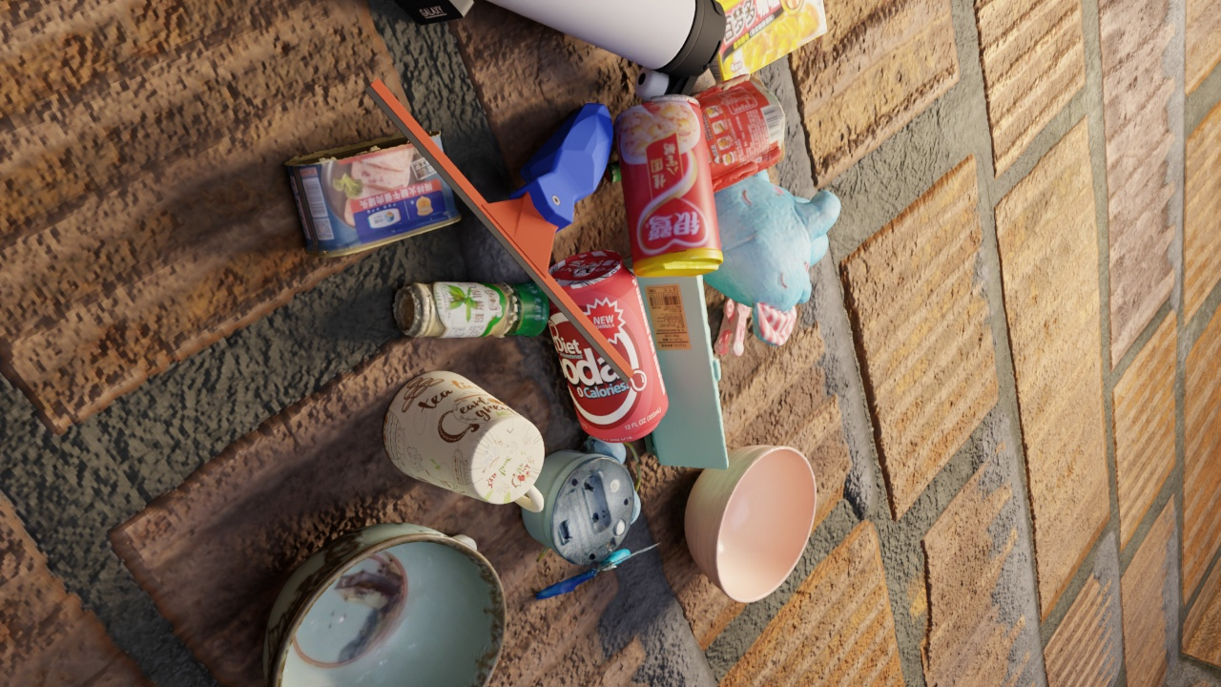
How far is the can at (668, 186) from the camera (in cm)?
65.1
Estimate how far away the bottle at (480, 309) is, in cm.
62.1
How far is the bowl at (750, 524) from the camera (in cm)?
84.2
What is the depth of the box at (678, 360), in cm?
74.2
